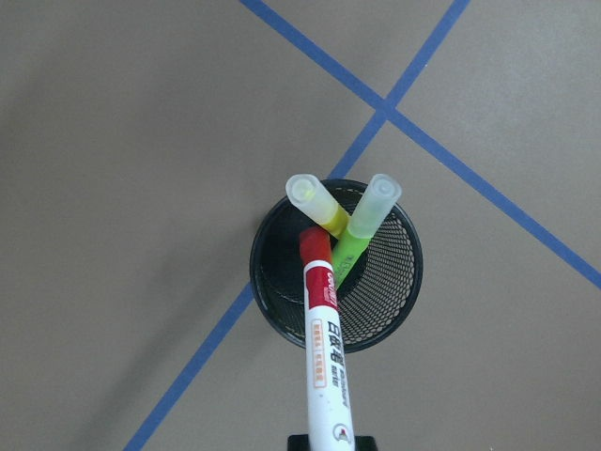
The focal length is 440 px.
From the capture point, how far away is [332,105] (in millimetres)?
314

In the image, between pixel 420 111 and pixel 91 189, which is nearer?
pixel 91 189

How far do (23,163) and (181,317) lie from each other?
14.9 centimetres

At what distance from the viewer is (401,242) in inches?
9.55

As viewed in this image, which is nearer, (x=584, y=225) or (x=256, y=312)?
(x=256, y=312)

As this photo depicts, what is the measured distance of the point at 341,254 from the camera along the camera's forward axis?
0.240 metres

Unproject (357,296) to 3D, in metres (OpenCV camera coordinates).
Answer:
(0.038, 0.046, 0.290)

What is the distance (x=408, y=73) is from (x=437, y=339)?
19.9 cm

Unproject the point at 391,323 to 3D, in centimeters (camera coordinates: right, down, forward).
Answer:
(4.7, 5.0, 22.7)

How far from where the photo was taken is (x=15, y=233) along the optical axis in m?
0.293

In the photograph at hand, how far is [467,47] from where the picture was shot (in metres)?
0.323

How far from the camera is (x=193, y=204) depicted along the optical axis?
305 millimetres

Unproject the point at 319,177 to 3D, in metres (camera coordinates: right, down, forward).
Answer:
(0.014, -0.036, 0.315)

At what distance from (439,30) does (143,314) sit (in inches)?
11.65

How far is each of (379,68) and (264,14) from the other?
3.55 inches

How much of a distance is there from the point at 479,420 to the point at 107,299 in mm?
291

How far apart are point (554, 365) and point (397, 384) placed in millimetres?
127

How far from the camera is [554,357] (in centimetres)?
34.0

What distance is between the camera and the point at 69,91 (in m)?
0.294

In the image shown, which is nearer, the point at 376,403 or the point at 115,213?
the point at 115,213

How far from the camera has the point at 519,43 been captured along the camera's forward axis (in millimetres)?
327
